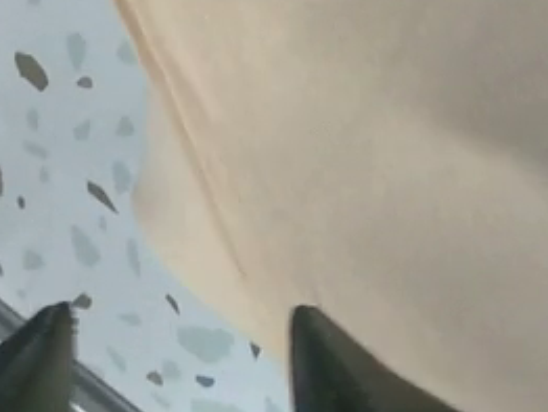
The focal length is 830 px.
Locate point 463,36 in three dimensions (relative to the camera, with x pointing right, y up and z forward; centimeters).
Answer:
(4.0, 3.6, 18.1)

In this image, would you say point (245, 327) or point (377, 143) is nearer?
point (377, 143)

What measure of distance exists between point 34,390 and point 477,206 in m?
0.123

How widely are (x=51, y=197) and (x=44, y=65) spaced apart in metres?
0.070

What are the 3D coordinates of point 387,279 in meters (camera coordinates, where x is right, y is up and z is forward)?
(0.028, -0.018, 0.209)

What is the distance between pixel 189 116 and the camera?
0.230 m

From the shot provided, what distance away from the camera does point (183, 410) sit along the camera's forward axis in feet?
1.304

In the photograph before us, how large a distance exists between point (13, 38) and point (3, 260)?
0.143m

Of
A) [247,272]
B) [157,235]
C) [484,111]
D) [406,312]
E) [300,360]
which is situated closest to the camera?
[300,360]

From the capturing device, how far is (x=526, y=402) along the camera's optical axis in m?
0.205

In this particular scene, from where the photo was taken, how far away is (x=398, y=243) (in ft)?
0.673

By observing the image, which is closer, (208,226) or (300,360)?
(300,360)

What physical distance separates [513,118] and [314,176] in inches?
2.01

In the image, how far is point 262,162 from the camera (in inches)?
8.62

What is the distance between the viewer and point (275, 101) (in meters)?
0.209

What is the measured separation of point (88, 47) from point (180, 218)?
9.0 cm

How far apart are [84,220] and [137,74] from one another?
0.301ft

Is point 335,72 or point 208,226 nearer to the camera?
point 335,72

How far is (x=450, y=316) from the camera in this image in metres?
0.205

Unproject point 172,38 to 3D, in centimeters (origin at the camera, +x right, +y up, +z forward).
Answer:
(-2.7, 4.5, 22.0)

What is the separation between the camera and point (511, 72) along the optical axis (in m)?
0.178

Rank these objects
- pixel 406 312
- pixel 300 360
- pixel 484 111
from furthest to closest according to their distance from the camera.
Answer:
1. pixel 406 312
2. pixel 484 111
3. pixel 300 360

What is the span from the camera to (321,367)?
0.359 feet
